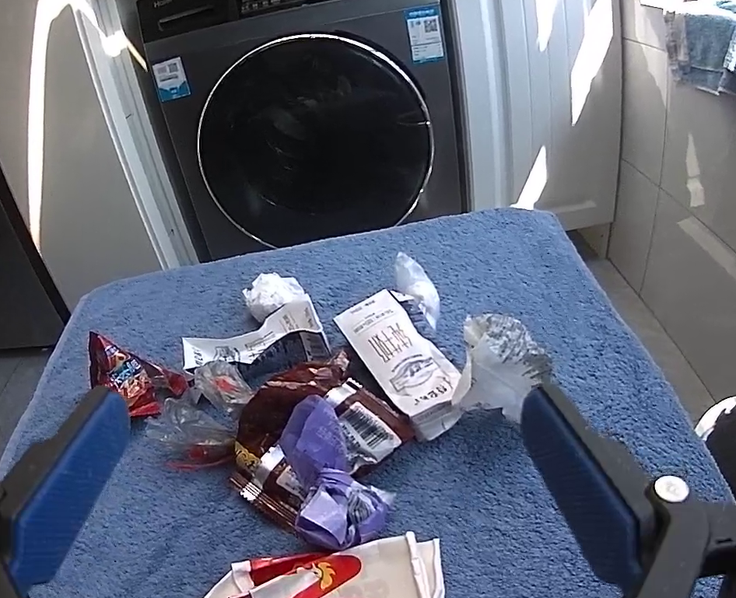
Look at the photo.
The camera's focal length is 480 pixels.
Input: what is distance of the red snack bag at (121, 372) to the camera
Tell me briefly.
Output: 37 centimetres from the camera.
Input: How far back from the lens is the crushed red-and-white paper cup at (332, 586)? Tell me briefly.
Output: About 24 centimetres from the camera.
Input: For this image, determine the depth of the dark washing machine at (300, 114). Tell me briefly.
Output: About 87 centimetres from the camera.
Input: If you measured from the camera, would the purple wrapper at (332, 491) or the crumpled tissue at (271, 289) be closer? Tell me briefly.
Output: The purple wrapper is closer to the camera.
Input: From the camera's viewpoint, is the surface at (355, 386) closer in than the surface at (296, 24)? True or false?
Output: true
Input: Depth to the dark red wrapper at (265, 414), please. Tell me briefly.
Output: 31 centimetres, roughly.
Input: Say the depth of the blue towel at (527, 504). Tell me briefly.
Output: That's 28 centimetres.
